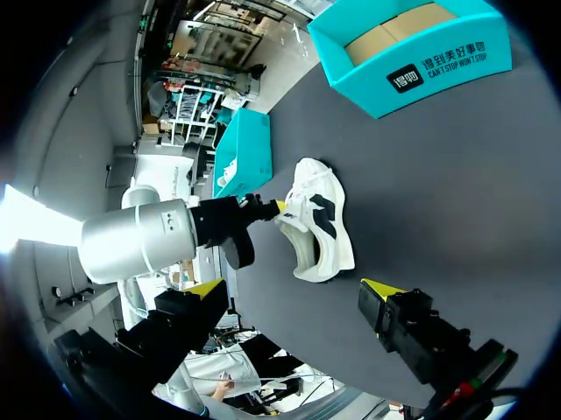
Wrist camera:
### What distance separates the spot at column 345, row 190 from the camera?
392 millimetres.

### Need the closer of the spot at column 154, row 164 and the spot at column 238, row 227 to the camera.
The spot at column 238, row 227.

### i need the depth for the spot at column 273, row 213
343 millimetres.

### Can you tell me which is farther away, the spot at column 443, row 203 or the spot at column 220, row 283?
The spot at column 443, row 203.

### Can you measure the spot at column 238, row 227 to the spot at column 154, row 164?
5266 millimetres.

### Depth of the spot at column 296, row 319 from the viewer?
519 millimetres.

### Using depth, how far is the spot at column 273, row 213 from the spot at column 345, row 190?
169 millimetres.

